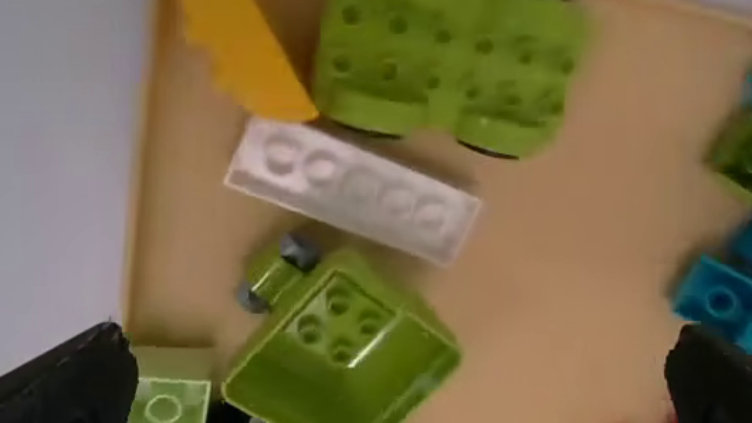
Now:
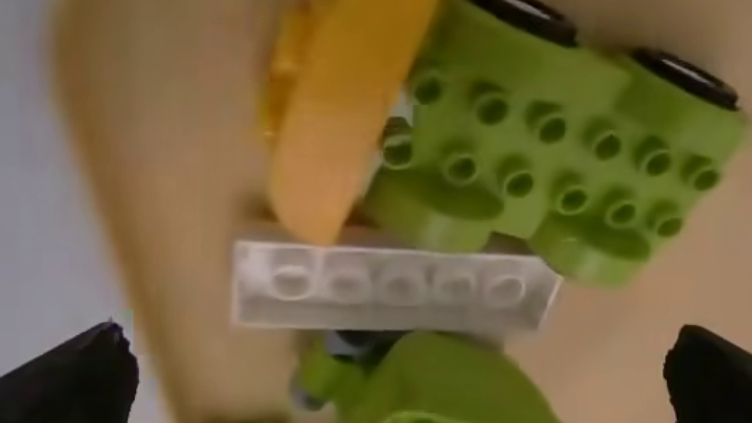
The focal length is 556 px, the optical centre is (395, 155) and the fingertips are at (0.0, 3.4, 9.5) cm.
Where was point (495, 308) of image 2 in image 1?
[421, 240]
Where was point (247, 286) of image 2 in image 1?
[243, 159]
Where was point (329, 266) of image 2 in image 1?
[308, 163]
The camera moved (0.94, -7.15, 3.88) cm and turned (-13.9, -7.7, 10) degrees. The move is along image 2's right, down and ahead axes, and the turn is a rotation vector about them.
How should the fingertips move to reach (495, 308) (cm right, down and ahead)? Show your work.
Same point in image 1: (421, 240)
Lens distortion: small
Without the rotation = (421, 240) rotated by (13.9, 7.7, -10) degrees = (499, 93)
Parallax in y = 93 - 308 = -215 px
Pixels from centre = 93 - 155 = -62 px
Depth = (focal length * move down - pixels from centre * move ahead) / parallax = (556 * (-7.15) - (-62) * 3.88) / (-215) = (-3975.4 - (-240.56)) / (-215) = -3734.84 / (-215) = 17.4 cm
Right of the camera = (x - centre x) * depth / focal length = (495 - 395) * 17.4 / 556 = 3.1 cm
Down from the camera = (y - centre y) * depth / focal length = (308 - 155) * 17.4 / 556 = 4.8 cm
Offset = (right, down, depth) - fingertips = (3.1, 4.8, 17.4) - (0.0, 3.4, 9.5) = (3.1, 1.4, 7.9) cm
Would the fingertips close on that exact spot? no
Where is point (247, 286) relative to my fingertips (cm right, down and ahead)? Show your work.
Same point in image 1: (243, 159)
Lens distortion: small
Without the rotation = (243, 159) rotated by (13.9, 7.7, -10) degrees = (310, 44)
Parallax in y = 44 - 286 = -242 px
Pixels from centre = 44 - 155 = -111 px
Depth = (focal length * move down - pixels from centre * move ahead) / parallax = (556 * (-7.15) - (-111) * 3.88) / (-242) = (-3975.4 - (-430.68)) / (-242) = -3544.72 / (-242) = 14.6 cm
Right of the camera = (x - centre x) * depth / focal length = (247 - 395) * 14.6 / 556 = -3.9 cm
Down from the camera = (y - centre y) * depth / focal length = (286 - 155) * 14.6 / 556 = 3.4 cm
Offset = (right, down, depth) - fingertips = (-3.9, 3.4, 14.6) - (0.0, 3.4, 9.5) = (-3.9, 0.0, 5.1) cm
Would the fingertips close on that exact spot? no
